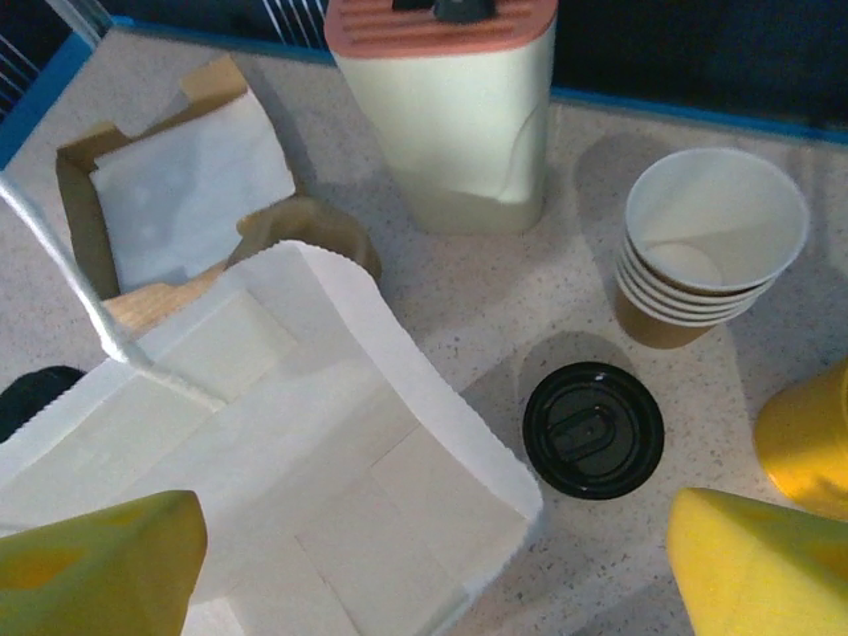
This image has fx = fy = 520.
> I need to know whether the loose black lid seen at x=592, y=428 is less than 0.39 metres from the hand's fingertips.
Yes
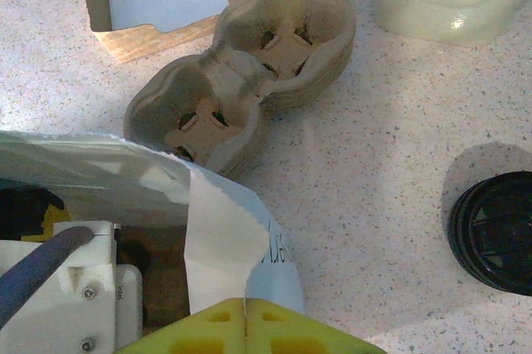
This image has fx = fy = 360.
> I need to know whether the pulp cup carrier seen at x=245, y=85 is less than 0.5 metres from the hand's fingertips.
Yes
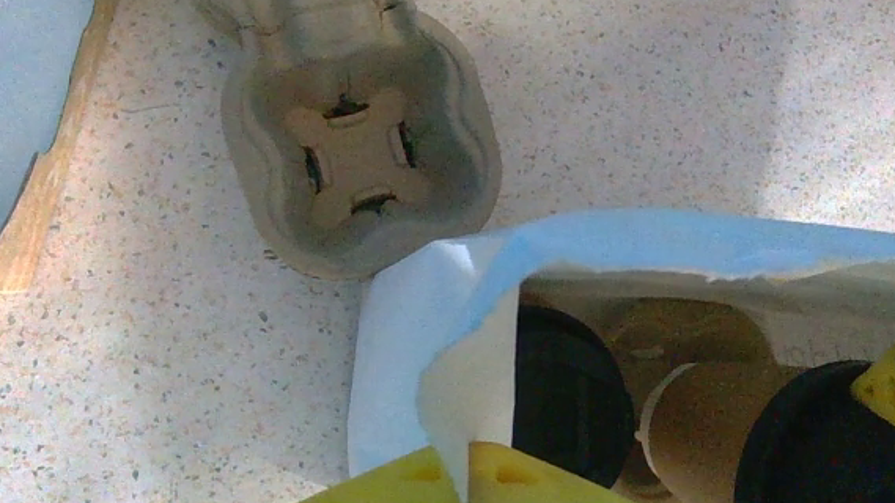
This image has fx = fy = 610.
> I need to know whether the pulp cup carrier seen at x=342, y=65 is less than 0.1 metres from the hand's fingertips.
No
